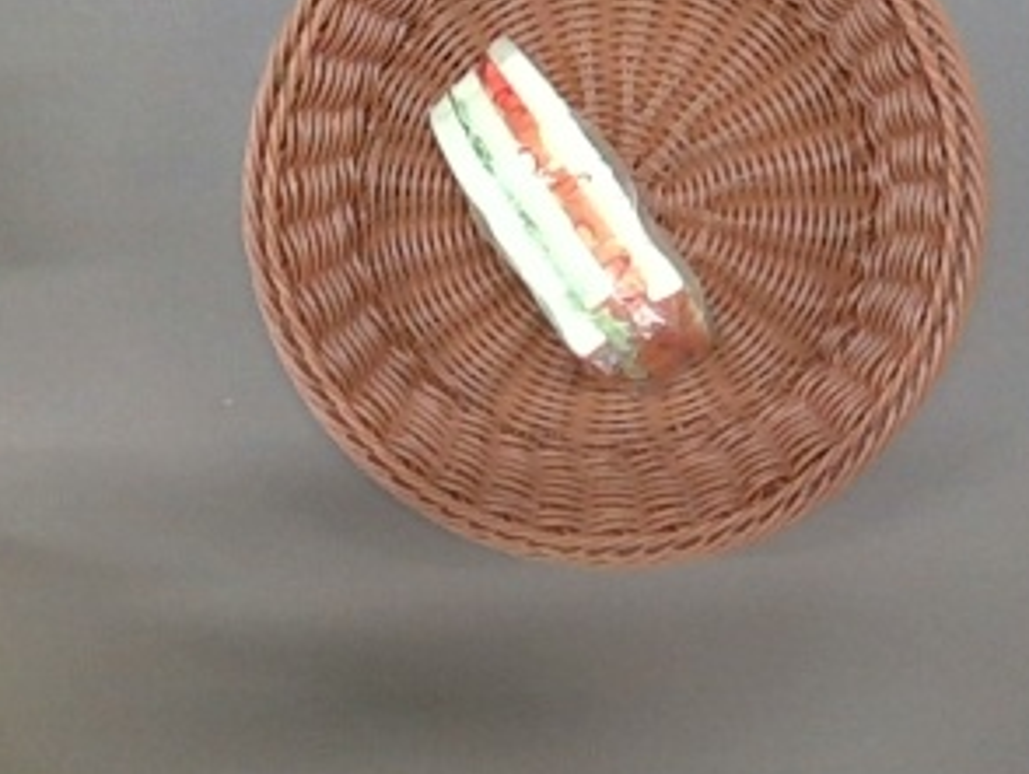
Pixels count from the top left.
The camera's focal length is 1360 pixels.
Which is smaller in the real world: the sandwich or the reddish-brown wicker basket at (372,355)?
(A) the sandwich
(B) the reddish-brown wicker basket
(A)
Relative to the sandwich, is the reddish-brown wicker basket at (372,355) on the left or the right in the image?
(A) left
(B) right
(A)
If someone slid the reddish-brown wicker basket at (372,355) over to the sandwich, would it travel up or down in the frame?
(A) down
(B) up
(B)
